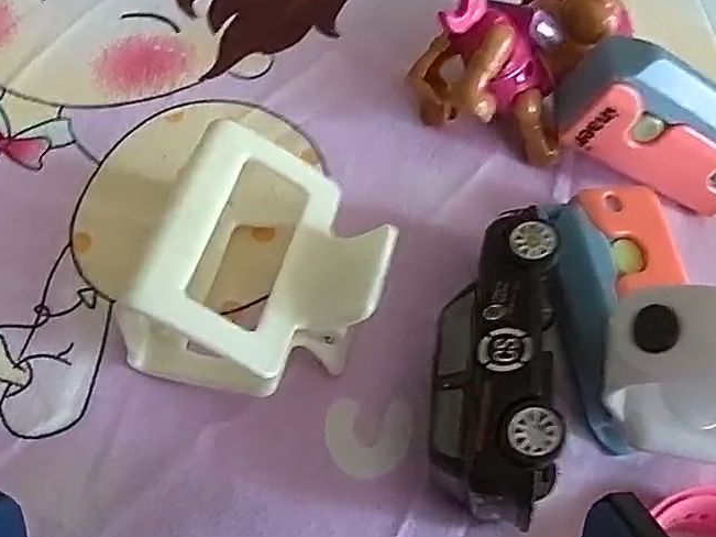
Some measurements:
Suppose the image were accidentally flipped horizontally. Would the black toy car then show up to the left or right of the white frame-shaped clip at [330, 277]?
Answer:
left
If a robot that mixes up left and right were told to grab the one on the right in this view, which of the black toy car or the white frame-shaped clip would it grab?
Answer:
the white frame-shaped clip
